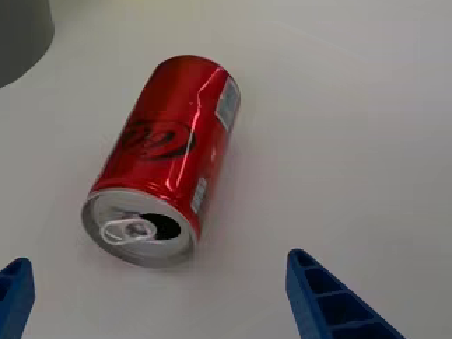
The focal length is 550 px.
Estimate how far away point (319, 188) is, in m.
0.275
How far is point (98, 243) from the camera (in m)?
0.251
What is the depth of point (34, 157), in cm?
32.7
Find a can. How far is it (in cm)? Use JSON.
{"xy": [156, 192], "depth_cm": 22.3}
